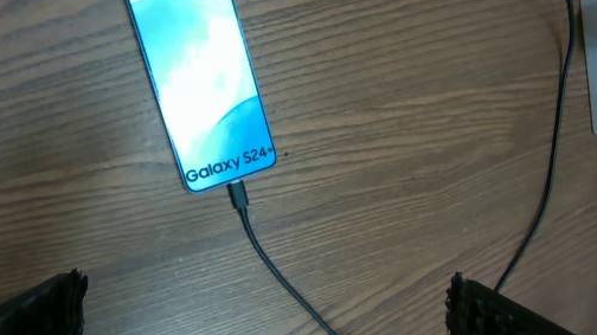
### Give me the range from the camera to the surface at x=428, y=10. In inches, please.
15in

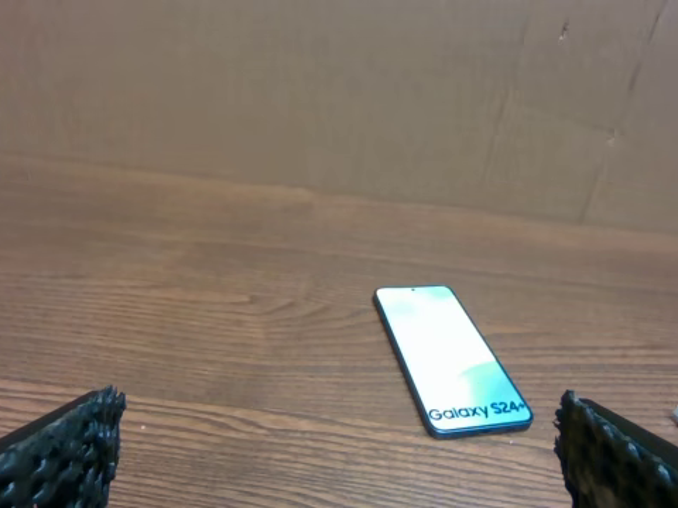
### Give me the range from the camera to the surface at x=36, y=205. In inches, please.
20in

